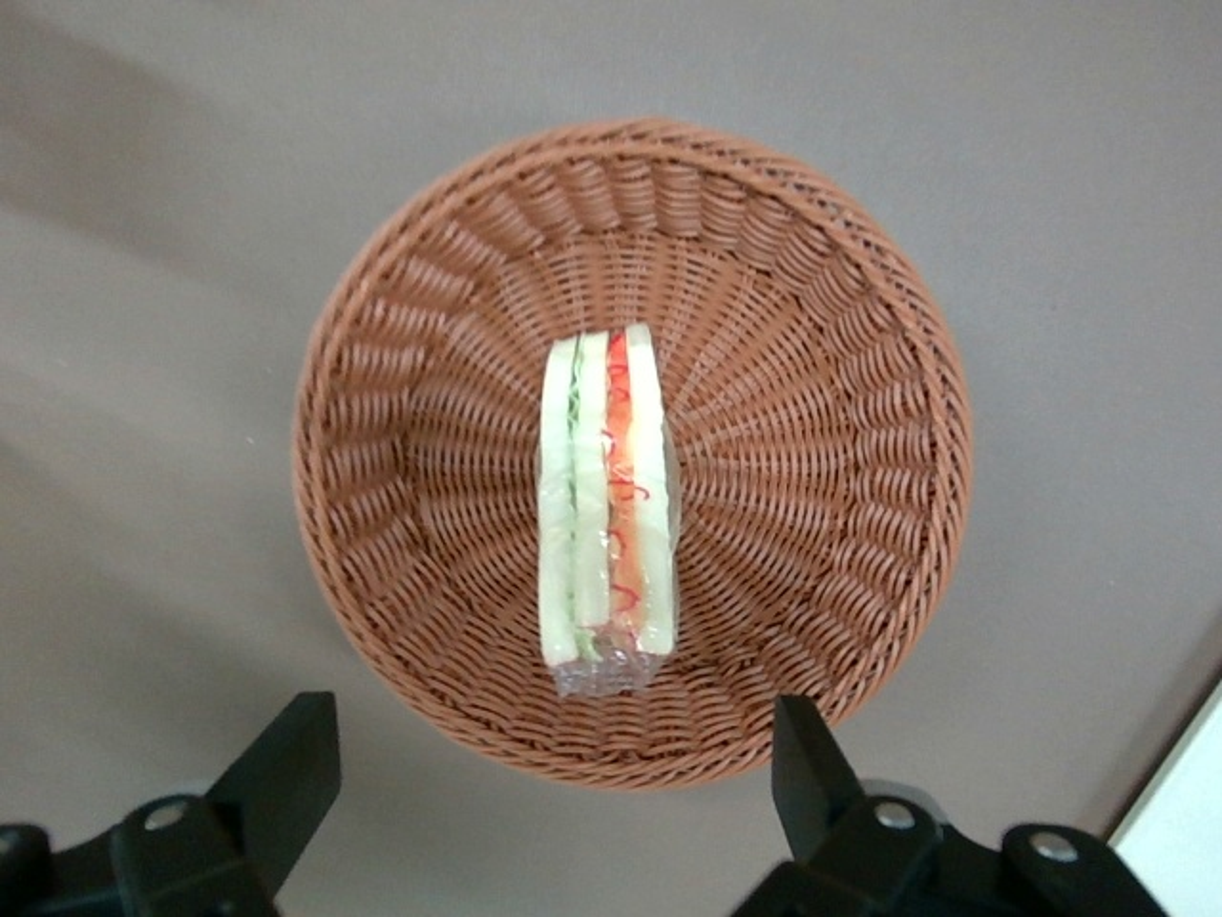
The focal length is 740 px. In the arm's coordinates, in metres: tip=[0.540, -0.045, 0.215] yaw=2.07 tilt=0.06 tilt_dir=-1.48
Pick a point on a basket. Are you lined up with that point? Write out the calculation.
Basket: pixel (808, 363)
Where the gripper would land: (595, 580)
Offset right in the picture ≈ 0.093 m
Offset up in the picture ≈ 0.072 m
Picture right, in the arm's axes = (cos(yaw), sin(yaw)) = (cos(2.07), sin(2.07)) = (-0.479, 0.878)
Picture up, in the arm's axes = (-sin(yaw), cos(yaw)) = (-0.878, -0.479)
Move = offset right × picture right + offset up × picture up = 0.093 × (-0.479, 0.878) + 0.072 × (-0.878, -0.479) = (-0.108, 0.047) m
Target = tip + move = (0.540, -0.045) + (-0.108, 0.047) = (0.432, 0.002) m
Distance to move = √((-0.108)² + 0.047²) = 0.118 m
Lined up (within 0.02 m)? 0.118 ≥ 0.02, so no
